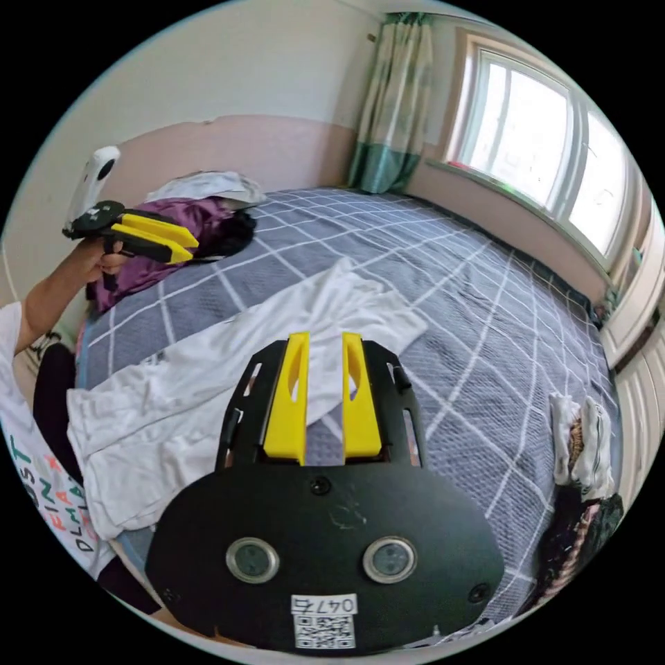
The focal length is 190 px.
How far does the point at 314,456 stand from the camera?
22.5 cm

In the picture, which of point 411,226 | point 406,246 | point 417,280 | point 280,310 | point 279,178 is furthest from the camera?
point 279,178

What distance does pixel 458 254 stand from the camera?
0.688 m

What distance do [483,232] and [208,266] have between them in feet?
5.251

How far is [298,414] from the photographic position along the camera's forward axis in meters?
0.071

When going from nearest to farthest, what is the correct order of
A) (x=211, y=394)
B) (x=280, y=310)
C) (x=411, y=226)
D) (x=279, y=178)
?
(x=211, y=394), (x=280, y=310), (x=411, y=226), (x=279, y=178)

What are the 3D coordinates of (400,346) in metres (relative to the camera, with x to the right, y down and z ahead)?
(0.125, 0.017, 0.351)

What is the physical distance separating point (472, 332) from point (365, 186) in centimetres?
138.1

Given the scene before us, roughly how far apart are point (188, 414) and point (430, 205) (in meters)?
1.767

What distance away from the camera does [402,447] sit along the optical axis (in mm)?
59

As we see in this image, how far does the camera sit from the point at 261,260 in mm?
466

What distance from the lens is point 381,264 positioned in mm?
518

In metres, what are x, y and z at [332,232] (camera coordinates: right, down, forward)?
(-0.001, -0.371, 0.631)

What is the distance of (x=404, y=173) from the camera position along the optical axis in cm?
116.4

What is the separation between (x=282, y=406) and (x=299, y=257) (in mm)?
490

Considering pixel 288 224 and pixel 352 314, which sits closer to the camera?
pixel 352 314

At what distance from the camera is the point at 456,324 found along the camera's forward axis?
41.8 centimetres

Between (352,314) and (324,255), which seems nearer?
(352,314)

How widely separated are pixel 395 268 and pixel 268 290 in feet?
1.157

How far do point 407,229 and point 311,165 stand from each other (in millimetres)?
992

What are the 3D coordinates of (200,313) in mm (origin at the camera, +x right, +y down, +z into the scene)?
(-269, -48, 339)

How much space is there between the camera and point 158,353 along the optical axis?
26.0 centimetres

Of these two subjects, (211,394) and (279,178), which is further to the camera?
(279,178)
